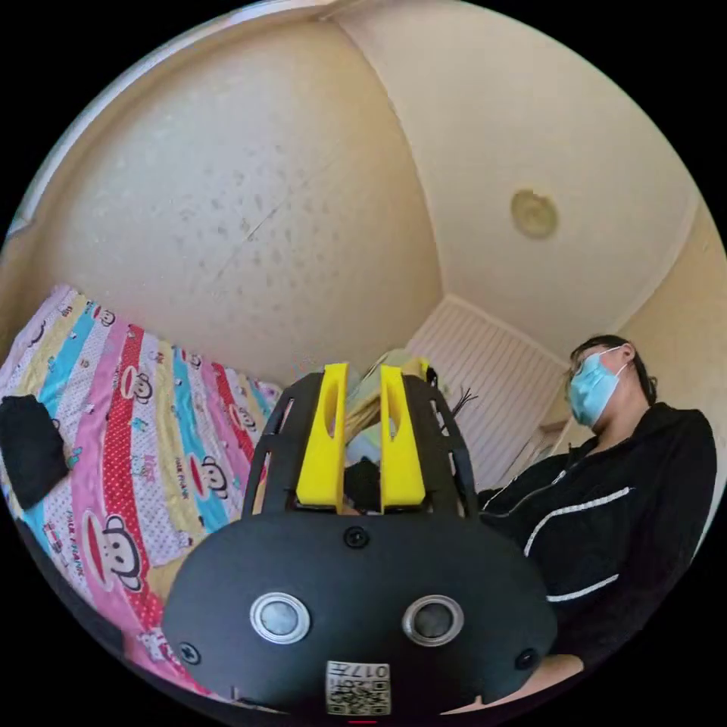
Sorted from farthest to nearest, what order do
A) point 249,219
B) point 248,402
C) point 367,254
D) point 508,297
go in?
1. point 508,297
2. point 367,254
3. point 248,402
4. point 249,219

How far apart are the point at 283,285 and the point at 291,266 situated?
0.451 ft

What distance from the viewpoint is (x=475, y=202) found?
128.2 cm

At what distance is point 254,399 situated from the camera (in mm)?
1313

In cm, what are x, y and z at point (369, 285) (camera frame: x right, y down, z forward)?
(2.2, -76.9, 180.6)

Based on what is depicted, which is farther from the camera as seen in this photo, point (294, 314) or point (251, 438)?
point (294, 314)

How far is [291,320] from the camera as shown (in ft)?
4.943

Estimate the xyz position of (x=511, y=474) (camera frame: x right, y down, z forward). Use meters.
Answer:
(1.784, 1.262, 2.096)

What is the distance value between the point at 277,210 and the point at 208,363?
3.371ft

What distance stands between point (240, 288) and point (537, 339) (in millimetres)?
3188

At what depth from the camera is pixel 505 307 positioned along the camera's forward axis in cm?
221.7

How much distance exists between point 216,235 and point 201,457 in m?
1.068

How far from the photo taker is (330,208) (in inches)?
44.82

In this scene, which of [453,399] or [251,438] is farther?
[453,399]

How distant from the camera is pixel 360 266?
5.315ft

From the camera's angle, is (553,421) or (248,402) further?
(553,421)

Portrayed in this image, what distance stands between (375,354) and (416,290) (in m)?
0.904

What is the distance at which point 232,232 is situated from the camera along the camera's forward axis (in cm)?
86.6

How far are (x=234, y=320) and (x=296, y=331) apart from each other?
503 millimetres

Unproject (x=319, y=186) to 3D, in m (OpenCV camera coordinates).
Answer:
(-0.291, -1.129, 0.991)

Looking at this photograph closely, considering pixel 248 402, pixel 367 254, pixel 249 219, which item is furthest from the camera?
pixel 367 254

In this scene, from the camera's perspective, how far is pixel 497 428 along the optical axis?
2299 millimetres

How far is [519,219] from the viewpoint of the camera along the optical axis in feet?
3.788
